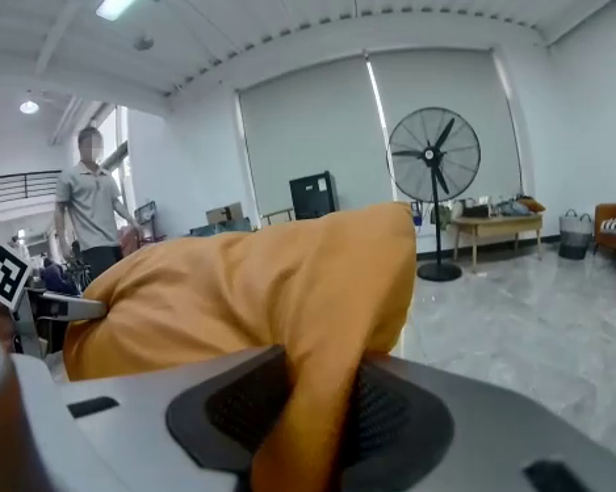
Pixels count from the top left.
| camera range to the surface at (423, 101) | 71.7 inches |
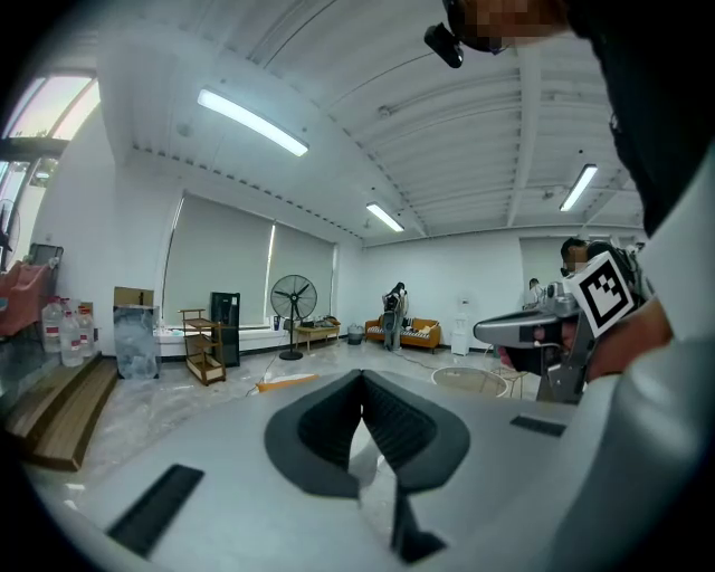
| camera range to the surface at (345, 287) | 177.4 inches |
